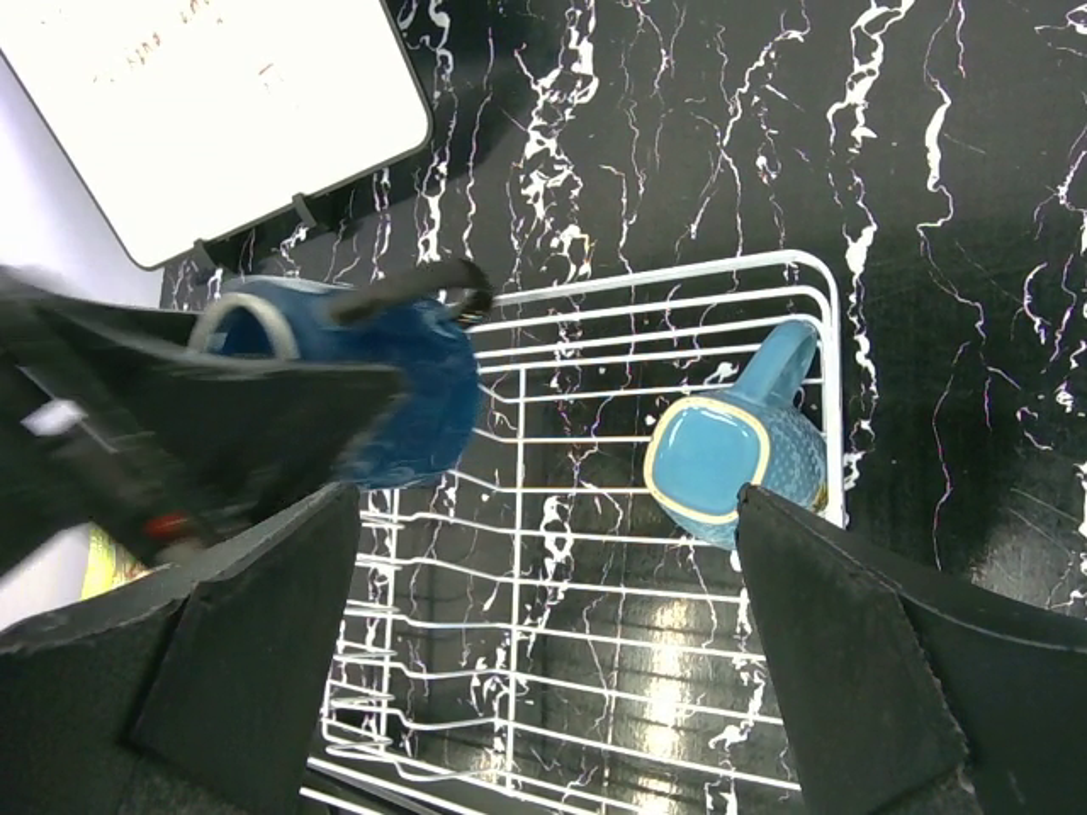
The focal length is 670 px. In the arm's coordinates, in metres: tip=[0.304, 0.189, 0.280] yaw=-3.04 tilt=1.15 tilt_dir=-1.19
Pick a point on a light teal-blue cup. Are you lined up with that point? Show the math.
Light teal-blue cup: pixel (722, 440)
Going straight down, the gripper lands at: (797, 527)
Gap right in the image ~ -0.001 m
Gap up in the image ~ 0.032 m
Image right, in the arm's axes = (cos(yaw), sin(yaw)) = (cos(-3.04), sin(-3.04)) = (-0.995, -0.101)
Image up, in the arm's axes = (-sin(yaw), cos(yaw)) = (0.101, -0.995)
Move = gap right * image right + gap up * image up = -0.001 * (-0.995, -0.101) + 0.032 * (0.101, -0.995) = (0.004, -0.032) m
Goal = tip + move = (0.304, 0.189) + (0.004, -0.032) = (0.308, 0.157) m
Length of the move = sqrt(0.004**2 + (-0.032)**2) = 0.032 m
Lined up (within 0.02 m)? 0.032 >= 0.02, so no
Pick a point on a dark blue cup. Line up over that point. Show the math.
Dark blue cup: pixel (391, 321)
Going straight down, the gripper lands at: (797, 527)
Gap right in the image ~ -0.095 m
Gap up in the image ~ 0.074 m
Image right, in the arm's axes = (cos(yaw), sin(yaw)) = (cos(-3.04), sin(-3.04)) = (-0.995, -0.101)
Image up, in the arm's axes = (-sin(yaw), cos(yaw)) = (0.101, -0.995)
Move = gap right * image right + gap up * image up = -0.095 * (-0.995, -0.101) + 0.074 * (0.101, -0.995) = (0.102, -0.064) m
Goal = tip + move = (0.304, 0.189) + (0.102, -0.064) = (0.406, 0.125) m
Length of the move = sqrt(0.102**2 + (-0.064)**2) = 0.120 m
Lined up already (within 0.02 m)? 0.120 >= 0.02, so no
